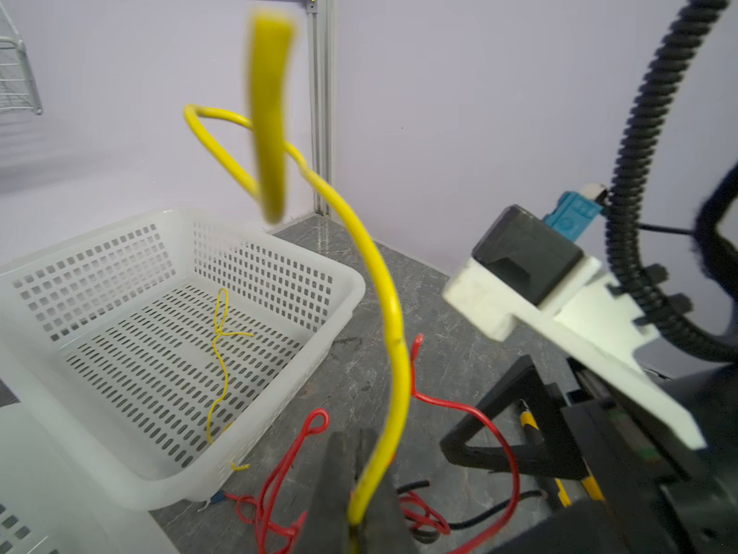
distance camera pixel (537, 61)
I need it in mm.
about 414 millimeters

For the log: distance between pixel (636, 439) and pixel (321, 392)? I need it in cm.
about 28.8 centimeters

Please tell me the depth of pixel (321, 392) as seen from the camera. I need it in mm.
about 352 millimeters

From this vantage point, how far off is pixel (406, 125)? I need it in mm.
about 551 millimeters

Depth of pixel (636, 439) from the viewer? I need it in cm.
about 11.3 centimeters

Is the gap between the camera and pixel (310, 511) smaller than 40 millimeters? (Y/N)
N

